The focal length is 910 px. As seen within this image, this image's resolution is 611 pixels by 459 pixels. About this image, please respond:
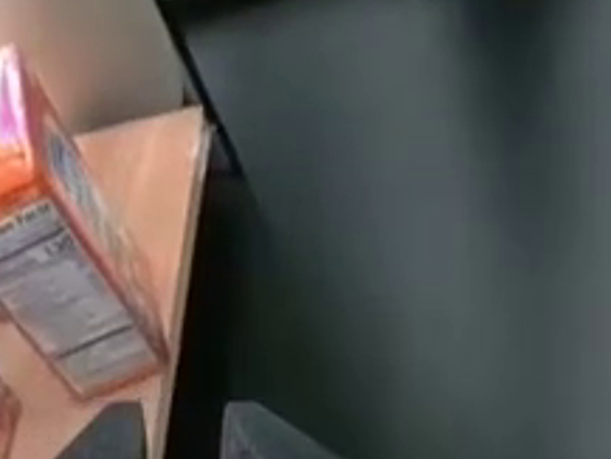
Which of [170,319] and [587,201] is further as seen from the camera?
[587,201]

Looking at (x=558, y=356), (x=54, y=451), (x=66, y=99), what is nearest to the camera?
(x=54, y=451)

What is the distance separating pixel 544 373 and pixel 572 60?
0.18 metres

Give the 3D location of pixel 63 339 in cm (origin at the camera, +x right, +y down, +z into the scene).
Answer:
(-9.1, 4.1, 33.3)

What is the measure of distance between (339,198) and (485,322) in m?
0.10

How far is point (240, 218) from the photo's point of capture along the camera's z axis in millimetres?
474

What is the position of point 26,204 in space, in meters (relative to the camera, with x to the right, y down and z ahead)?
(-0.090, -0.009, 0.288)

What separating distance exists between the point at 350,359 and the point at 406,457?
0.05 meters

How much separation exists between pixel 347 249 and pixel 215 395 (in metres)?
0.09

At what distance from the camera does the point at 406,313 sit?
40.7cm

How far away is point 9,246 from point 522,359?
203mm

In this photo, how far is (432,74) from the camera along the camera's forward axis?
1.656ft

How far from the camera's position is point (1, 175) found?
28.2 cm

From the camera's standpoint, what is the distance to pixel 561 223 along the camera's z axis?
417 mm

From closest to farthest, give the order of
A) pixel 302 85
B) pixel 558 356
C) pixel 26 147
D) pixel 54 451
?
pixel 26 147
pixel 54 451
pixel 558 356
pixel 302 85

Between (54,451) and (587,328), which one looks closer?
(54,451)

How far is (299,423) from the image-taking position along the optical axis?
38.3 cm

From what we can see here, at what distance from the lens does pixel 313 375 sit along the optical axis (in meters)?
0.40

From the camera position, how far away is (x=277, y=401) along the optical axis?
1.290ft

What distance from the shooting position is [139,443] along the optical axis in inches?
3.52

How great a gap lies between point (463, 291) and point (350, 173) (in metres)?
0.10

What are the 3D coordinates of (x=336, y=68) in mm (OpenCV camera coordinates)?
(14, -89, 531)

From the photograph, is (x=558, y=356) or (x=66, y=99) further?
(x=66, y=99)
